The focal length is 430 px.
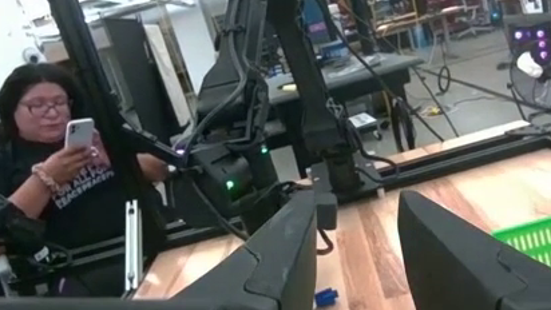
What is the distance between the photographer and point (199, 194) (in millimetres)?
427

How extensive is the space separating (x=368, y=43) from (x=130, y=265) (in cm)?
125.0

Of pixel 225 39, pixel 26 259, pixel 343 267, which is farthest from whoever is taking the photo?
pixel 26 259

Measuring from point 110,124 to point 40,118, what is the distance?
32.3 centimetres

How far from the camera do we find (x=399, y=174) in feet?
2.538

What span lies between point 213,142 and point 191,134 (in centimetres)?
2.6

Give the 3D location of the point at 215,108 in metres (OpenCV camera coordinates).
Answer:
(-0.062, -0.050, 0.470)

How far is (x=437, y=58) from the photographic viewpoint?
4244 mm

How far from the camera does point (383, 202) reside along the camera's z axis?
727mm

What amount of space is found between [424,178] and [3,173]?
2.743ft

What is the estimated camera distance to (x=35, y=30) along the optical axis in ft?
13.077

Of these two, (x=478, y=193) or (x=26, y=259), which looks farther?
(x=26, y=259)

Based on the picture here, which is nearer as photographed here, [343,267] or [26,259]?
[343,267]

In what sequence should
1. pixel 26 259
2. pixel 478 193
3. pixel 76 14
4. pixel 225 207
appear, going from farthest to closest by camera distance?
pixel 26 259 > pixel 76 14 > pixel 478 193 > pixel 225 207

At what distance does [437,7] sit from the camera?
161.64 inches

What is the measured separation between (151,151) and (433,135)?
110.78 inches

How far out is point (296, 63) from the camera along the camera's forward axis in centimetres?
67.8

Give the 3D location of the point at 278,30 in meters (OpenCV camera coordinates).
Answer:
(0.006, -0.191, 0.654)

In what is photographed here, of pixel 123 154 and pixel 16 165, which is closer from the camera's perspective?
pixel 123 154

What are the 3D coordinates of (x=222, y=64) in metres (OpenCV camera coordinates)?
(-0.059, -0.103, 0.497)

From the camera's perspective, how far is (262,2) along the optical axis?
0.546 metres

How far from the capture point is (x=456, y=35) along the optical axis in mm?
4142

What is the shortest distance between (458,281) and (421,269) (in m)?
0.017
